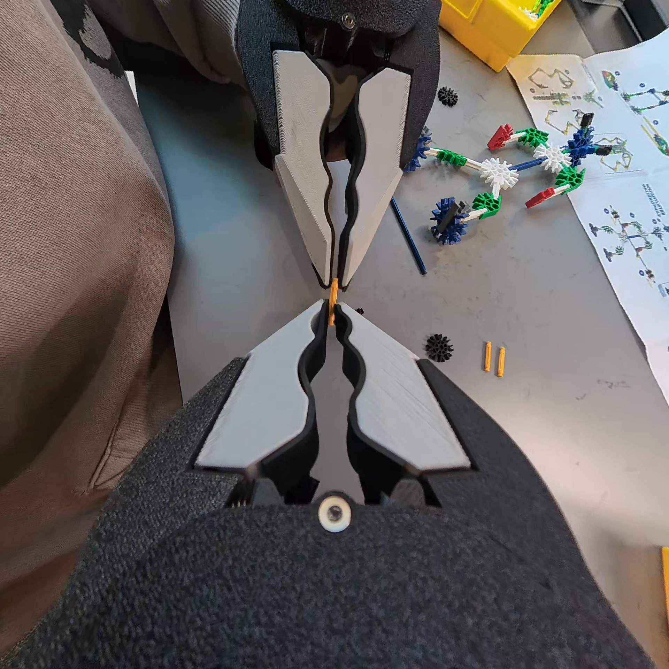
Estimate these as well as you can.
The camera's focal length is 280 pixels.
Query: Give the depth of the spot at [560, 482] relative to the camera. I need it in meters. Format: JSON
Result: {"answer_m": 0.22}
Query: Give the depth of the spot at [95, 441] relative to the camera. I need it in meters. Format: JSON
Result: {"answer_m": 0.16}
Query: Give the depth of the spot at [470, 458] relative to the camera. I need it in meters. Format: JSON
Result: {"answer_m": 0.07}
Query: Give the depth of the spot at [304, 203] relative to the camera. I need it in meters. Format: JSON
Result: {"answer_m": 0.13}
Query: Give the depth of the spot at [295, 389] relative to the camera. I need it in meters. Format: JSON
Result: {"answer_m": 0.08}
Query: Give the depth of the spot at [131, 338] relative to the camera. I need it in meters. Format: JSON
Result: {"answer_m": 0.17}
